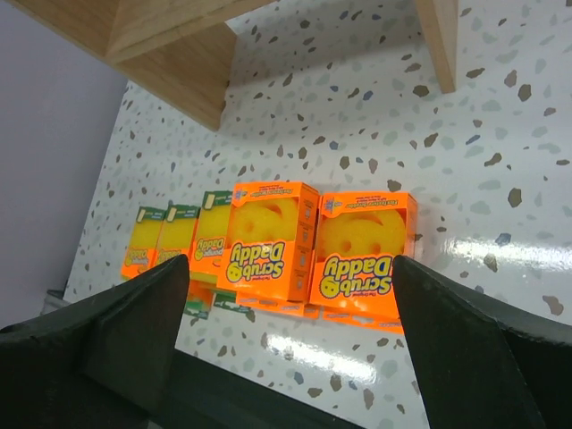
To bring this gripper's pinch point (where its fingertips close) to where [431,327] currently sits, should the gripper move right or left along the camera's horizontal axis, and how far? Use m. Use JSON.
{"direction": "right", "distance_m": 0.044}

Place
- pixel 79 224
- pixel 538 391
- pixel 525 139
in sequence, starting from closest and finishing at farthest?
pixel 538 391
pixel 525 139
pixel 79 224

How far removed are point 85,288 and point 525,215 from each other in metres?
0.772

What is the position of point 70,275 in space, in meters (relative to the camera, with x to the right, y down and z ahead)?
(-0.487, 0.122, 0.760)

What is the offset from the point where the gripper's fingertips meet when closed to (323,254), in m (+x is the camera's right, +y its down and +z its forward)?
(0.037, 0.022, 0.261)

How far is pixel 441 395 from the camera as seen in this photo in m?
0.100

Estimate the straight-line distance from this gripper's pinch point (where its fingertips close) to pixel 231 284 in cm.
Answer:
28.1

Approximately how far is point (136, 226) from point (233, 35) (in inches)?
15.47

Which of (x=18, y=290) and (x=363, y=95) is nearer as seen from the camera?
(x=363, y=95)

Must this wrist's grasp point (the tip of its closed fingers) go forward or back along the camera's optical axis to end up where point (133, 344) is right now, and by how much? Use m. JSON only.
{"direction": "back", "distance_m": 0.052}

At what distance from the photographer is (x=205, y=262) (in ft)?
1.537

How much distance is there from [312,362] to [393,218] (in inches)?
7.91

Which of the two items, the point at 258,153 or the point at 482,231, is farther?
the point at 258,153

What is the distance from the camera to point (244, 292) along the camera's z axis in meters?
0.403

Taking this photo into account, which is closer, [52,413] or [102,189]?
[52,413]

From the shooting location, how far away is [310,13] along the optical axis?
572 mm

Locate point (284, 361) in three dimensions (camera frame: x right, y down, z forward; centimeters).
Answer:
(-1.1, 18.1, 44.8)

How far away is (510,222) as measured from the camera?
0.355 m

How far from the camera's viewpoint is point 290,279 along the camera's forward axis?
1.233 feet

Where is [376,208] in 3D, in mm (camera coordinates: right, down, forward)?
(92, -12, 388)

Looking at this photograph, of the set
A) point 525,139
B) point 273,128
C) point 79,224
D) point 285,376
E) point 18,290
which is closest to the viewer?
point 525,139

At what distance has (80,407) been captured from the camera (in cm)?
7.3

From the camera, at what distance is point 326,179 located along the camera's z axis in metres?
0.480

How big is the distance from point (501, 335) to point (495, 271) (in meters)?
0.325

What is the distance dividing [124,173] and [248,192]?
1.454 ft

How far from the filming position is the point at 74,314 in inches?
3.29

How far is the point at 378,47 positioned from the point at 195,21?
10.13 inches
